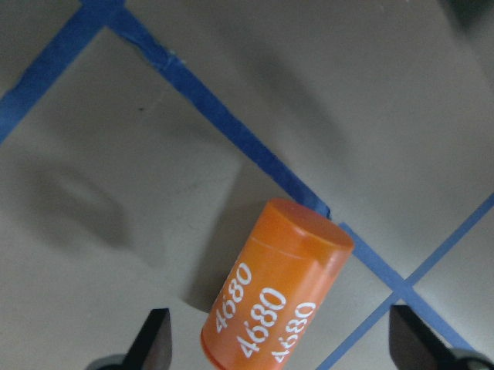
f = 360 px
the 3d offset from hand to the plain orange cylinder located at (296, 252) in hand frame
Right: 0.8cm, then up: 2.8cm, then forward: 0.1cm
